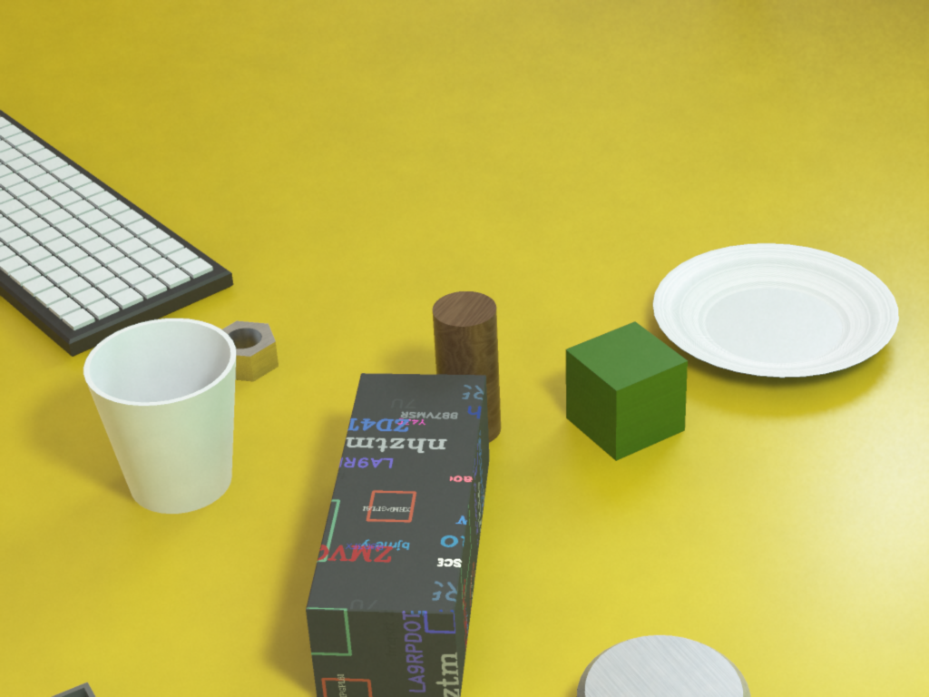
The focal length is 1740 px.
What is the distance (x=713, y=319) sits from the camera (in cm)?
117.3

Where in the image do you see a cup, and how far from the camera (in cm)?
[172, 434], 99.0 cm

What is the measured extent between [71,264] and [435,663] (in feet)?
1.628

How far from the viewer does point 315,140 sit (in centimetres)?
141.7

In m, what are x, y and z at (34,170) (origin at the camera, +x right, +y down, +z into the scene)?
(-0.336, -0.139, 1.360)

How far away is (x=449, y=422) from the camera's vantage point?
0.991m

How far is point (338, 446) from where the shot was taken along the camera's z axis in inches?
42.59

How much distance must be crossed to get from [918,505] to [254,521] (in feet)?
1.271

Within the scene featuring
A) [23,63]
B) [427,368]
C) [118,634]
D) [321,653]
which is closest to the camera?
[321,653]

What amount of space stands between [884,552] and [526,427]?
9.24 inches

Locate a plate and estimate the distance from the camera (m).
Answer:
[776, 309], 1.178 m

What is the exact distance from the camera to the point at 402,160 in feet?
4.538

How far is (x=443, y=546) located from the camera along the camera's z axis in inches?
35.56

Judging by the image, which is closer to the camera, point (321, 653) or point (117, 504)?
point (321, 653)

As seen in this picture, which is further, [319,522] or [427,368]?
[427,368]

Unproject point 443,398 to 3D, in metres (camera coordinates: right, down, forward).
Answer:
(-0.012, 0.029, 1.010)

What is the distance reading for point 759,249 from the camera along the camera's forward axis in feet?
3.995

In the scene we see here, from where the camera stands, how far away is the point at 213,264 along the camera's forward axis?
1238 mm

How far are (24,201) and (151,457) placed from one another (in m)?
0.393
